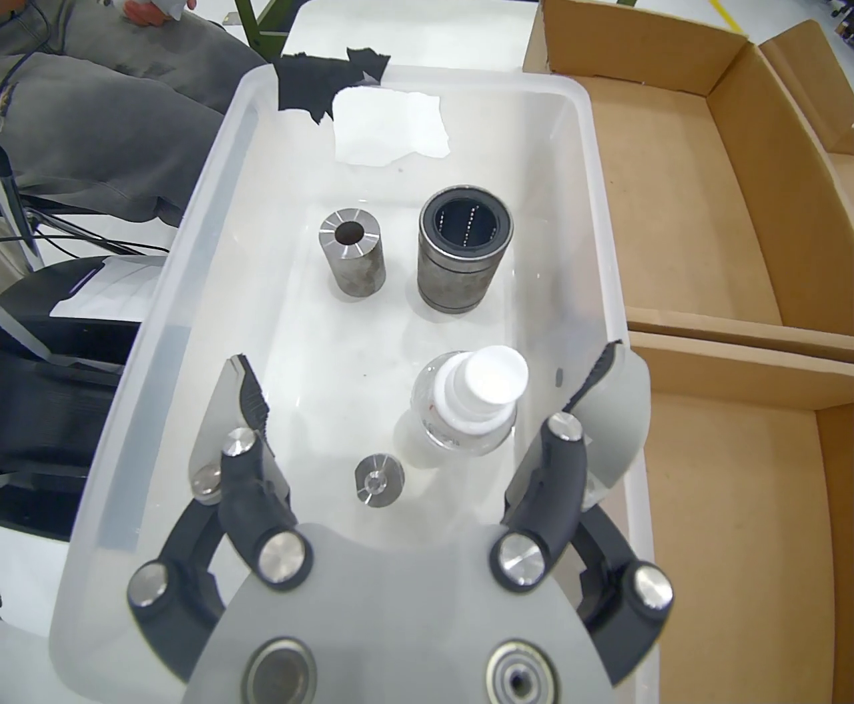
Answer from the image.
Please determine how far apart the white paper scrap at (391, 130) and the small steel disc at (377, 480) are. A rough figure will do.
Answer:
Straight line: 21 cm.
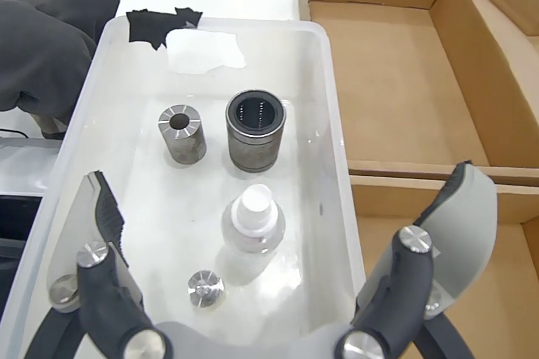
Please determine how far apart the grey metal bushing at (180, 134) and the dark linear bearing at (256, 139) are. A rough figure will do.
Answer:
Straight line: 7 cm.
